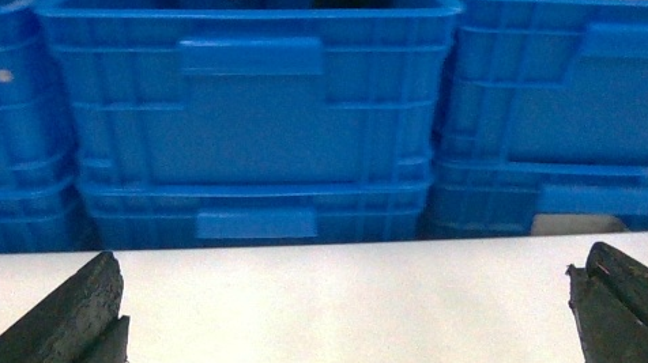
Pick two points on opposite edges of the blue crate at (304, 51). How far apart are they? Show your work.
Physical size ≈ 29.3 cm
Opposite edges: (57, 55), (447, 50)
Size in the image = √((447 − 57)² + (55 − 50)²) = 390 px
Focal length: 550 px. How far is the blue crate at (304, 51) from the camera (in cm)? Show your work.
Depth = focal length × physical size ÷ size in the image = 550 × 29.3 ÷ 390 = 41.3 cm
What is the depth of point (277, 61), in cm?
40.0
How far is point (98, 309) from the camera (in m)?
0.091
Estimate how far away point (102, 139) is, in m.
0.445
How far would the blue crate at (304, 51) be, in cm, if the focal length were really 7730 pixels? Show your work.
Depth = focal length × physical size ÷ size in the image = 7730 × 29.3 ÷ 390 = 580.7 cm
